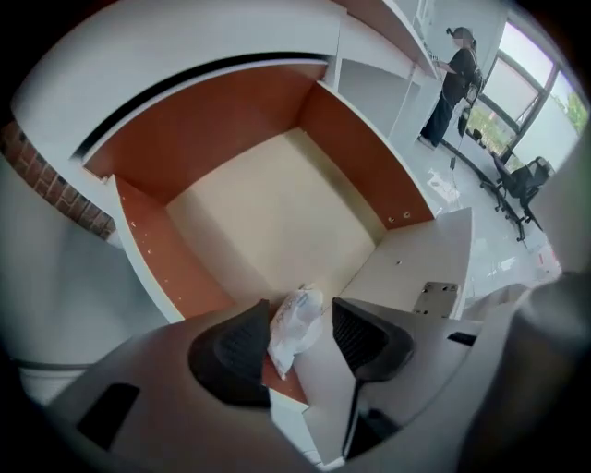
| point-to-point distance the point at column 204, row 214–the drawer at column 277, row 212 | 116 mm |
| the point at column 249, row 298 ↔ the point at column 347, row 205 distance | 225 mm |
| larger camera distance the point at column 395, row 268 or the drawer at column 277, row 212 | the drawer at column 277, row 212 |
